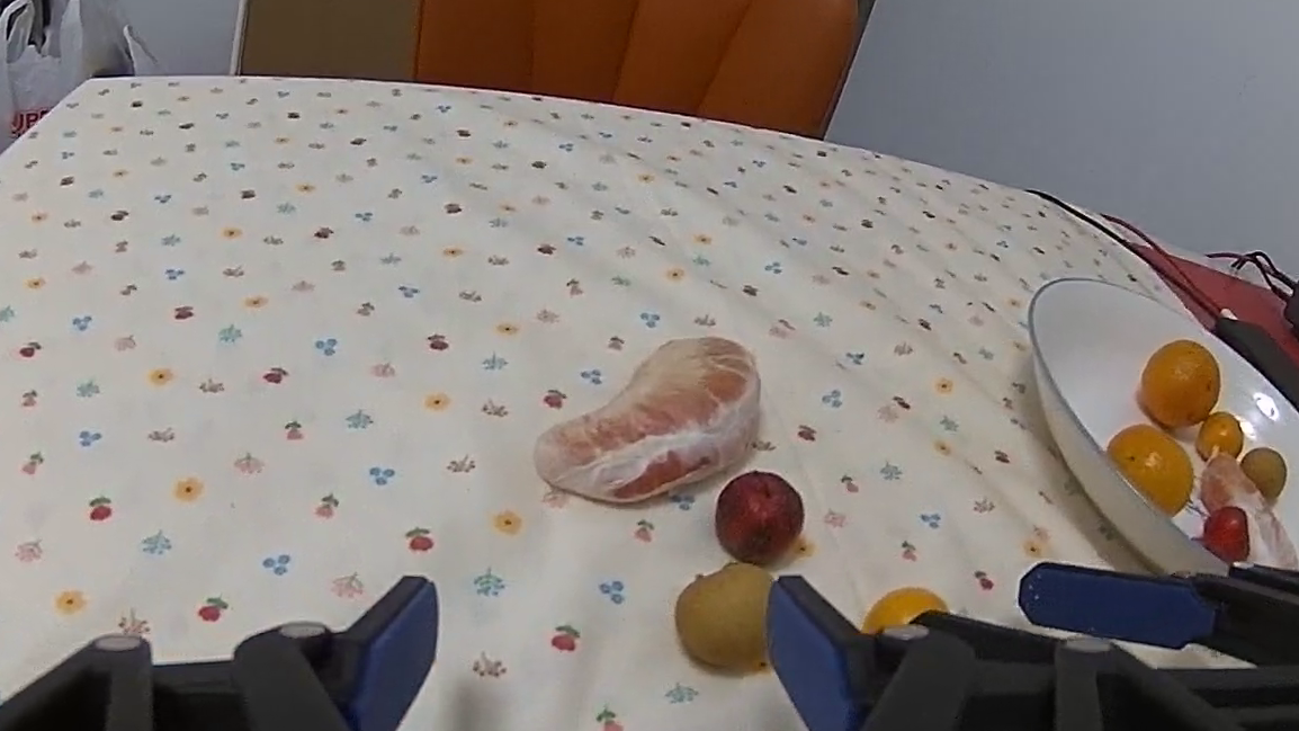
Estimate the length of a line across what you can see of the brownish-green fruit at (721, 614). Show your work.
Actual size ≈ 2.7 cm
Edge pixels: (717, 672), (725, 564)
Apparent size = √((725 - 717)² + (672 - 564)²) = 108 px
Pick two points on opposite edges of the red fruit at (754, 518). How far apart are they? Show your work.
Actual size ≈ 2.6 cm
Edge pixels: (714, 518), (804, 518)
Apparent size = 804 - 714 = 90 px
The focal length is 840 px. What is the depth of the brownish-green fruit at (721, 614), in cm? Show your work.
Depth = focal length × actual size / apparent size = 840 × 2.7 / 108 = 21.0 cm
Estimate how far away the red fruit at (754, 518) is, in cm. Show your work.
Depth = focal length × actual size / apparent size = 840 × 2.6 / 90 = 24.3 cm
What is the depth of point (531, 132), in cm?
41.9
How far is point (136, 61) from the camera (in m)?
1.393
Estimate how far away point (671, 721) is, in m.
0.191
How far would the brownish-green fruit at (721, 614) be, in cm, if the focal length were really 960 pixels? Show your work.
Depth = focal length × actual size / apparent size = 960 × 2.7 / 108 = 24.0 cm
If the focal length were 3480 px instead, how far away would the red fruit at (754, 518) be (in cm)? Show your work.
Depth = focal length × actual size / apparent size = 3480 × 2.6 / 90 = 100.5 cm
